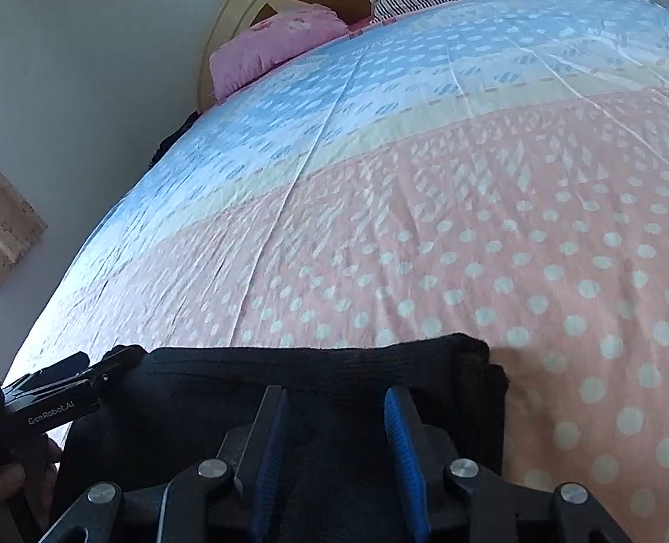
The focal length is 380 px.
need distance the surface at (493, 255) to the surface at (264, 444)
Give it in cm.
14.2
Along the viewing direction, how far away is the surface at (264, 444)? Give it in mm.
84
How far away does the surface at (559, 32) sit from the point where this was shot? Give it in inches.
16.4
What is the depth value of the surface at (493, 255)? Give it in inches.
6.9
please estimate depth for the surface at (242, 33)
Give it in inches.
50.9
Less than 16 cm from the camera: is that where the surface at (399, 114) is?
No
